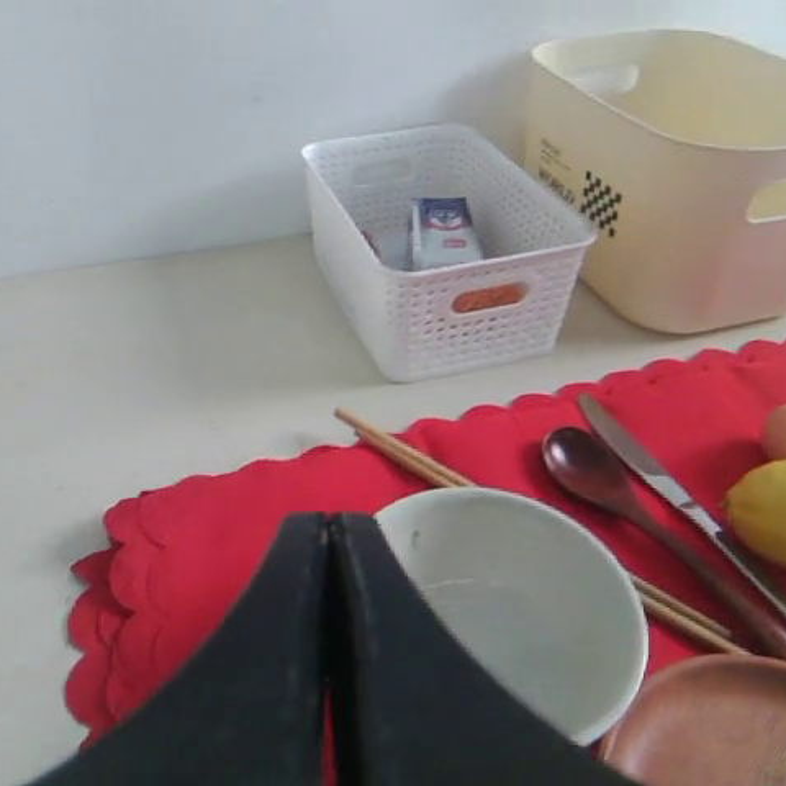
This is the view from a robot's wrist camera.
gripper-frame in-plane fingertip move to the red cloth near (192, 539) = 0.07 m left, 0.17 m down
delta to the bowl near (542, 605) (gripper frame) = 0.10 m right, 0.17 m down, 0.21 m forward
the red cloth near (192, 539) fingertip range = 0.32 m
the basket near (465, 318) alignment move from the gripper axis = 0.09 m right, 0.09 m down
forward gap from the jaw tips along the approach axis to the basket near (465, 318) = 0.39 m
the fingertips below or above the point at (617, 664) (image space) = above
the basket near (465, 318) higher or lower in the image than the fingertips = higher
